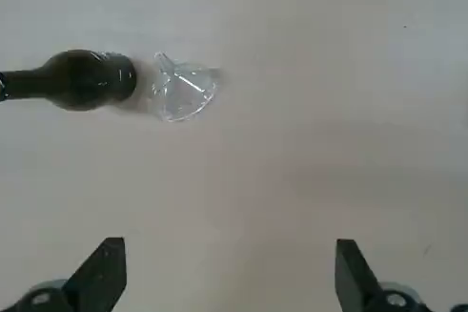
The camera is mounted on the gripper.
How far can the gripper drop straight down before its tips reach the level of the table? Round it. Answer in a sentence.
I'd estimate 19 inches.
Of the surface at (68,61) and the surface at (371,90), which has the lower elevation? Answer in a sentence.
It's the surface at (371,90).
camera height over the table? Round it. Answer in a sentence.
The camera is at 25 inches.
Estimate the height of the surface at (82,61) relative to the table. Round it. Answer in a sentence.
It's 6 inches up.
